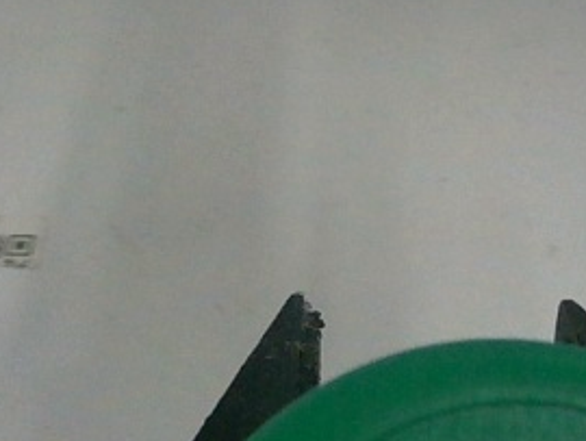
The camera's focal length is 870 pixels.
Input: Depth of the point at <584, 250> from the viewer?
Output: 296 millimetres, roughly.
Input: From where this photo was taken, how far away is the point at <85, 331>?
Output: About 275 millimetres.
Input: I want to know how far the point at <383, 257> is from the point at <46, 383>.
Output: I get 111 millimetres.
